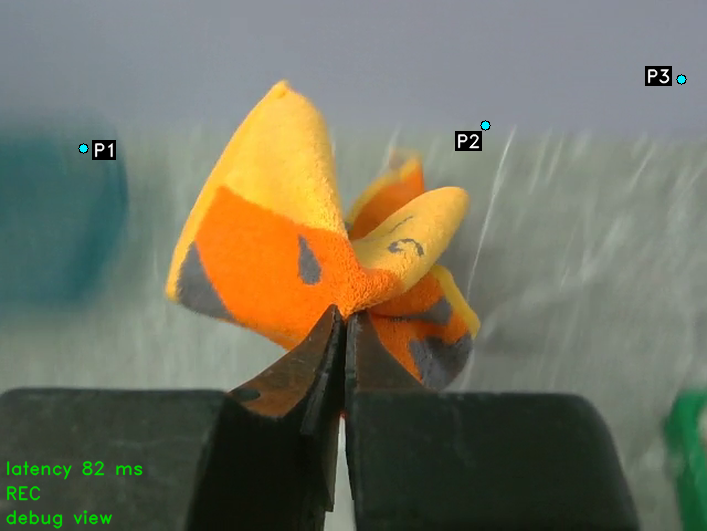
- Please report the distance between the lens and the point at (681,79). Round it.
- 0.48 meters
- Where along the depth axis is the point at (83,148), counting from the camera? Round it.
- 0.54 meters
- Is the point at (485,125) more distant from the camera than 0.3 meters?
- Yes
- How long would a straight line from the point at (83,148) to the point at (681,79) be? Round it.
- 0.71 meters
